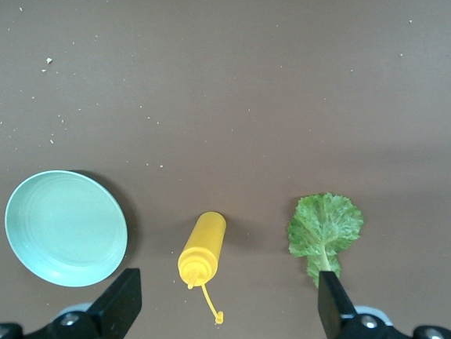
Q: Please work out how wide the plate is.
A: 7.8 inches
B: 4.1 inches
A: A
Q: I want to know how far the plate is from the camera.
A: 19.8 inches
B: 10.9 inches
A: A
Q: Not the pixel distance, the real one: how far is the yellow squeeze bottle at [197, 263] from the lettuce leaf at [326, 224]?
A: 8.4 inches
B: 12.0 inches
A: A
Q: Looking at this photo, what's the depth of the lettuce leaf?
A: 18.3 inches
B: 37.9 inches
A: A
